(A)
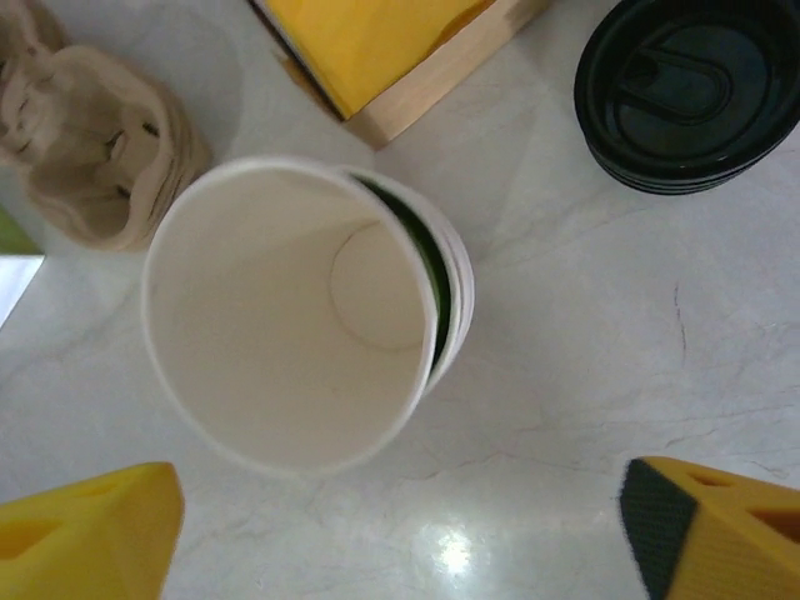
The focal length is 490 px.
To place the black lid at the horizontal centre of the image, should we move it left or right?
left
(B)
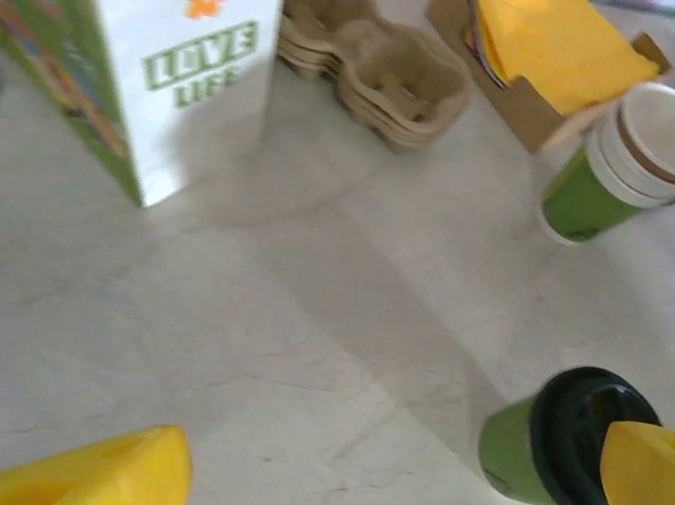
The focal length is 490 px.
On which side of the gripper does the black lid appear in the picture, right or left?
right
